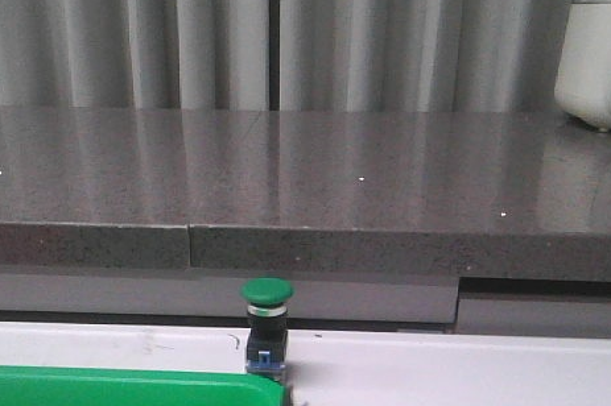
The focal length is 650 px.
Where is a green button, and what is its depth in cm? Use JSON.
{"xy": [261, 291], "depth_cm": 46.0}
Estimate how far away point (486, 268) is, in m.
0.52
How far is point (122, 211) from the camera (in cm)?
56.6
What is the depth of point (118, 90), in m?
1.03
